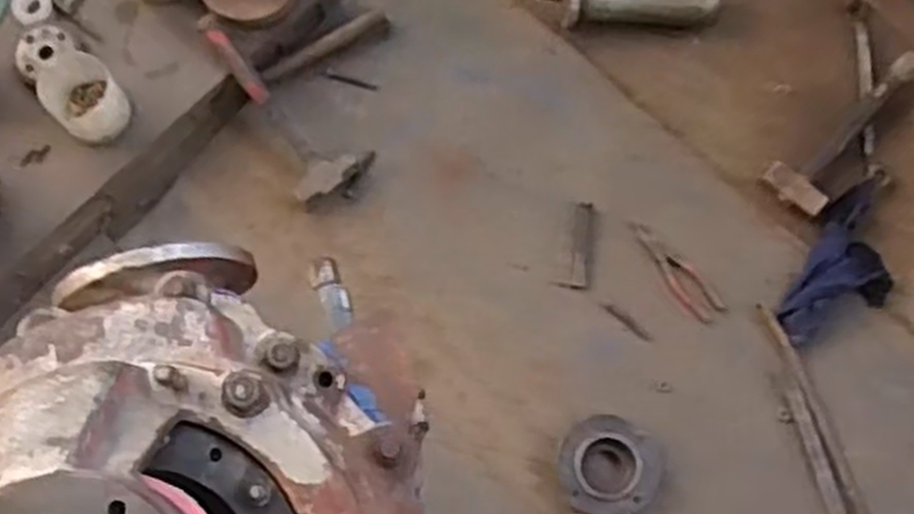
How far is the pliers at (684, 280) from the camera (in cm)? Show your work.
Edge pixels: (634, 224), (713, 322)
True size parallel to the image plane ~ 19.4 cm
Size in the image = sqrt((713 - 634)**2 + (322 - 224)**2) = 126 px
Focal length ~ 940 px
Depth = focal length * true size / size in the image = 940 * 19.4 / 126 = 144.7 cm
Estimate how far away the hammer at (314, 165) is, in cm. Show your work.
Edge pixels: (199, 28), (367, 172)
True size parallel to the image plane ~ 34.8 cm
Size in the image = sqrt((367 - 199)**2 + (172 - 28)**2) = 221 px
Depth = focal length * true size / size in the image = 940 * 34.8 / 221 = 148.0 cm
